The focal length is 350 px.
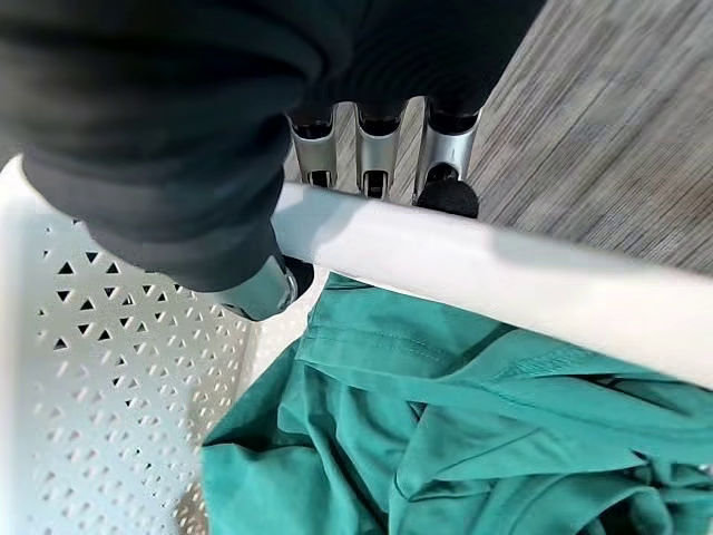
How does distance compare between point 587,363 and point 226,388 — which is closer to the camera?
point 587,363

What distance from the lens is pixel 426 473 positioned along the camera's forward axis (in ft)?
0.46

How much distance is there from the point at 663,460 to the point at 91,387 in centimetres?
21.8

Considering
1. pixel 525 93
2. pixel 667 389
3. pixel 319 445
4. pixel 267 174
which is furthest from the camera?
pixel 525 93

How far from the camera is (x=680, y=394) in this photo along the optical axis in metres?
0.11

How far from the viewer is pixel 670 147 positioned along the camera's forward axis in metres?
0.54

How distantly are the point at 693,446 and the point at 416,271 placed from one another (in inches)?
4.08

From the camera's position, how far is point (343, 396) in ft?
0.56

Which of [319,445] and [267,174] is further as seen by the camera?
[319,445]

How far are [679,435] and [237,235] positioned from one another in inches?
5.63

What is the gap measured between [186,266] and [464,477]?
0.13 m

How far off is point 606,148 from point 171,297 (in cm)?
72.1

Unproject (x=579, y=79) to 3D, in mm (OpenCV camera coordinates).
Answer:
(418, -355, 612)

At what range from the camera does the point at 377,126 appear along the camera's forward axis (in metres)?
0.13

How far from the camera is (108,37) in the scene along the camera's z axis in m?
0.04

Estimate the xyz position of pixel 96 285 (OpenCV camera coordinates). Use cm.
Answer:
(-9.6, 0.1, 14.1)

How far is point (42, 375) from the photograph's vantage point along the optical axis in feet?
0.43

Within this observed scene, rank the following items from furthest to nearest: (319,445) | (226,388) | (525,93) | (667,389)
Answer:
(525,93) > (226,388) > (319,445) > (667,389)

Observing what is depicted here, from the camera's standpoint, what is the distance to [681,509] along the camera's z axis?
0.11 m

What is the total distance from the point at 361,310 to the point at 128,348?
0.365 ft

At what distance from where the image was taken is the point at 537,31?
644mm

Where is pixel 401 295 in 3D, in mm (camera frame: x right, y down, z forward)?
(29, 5, 162)

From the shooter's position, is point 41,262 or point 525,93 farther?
point 525,93
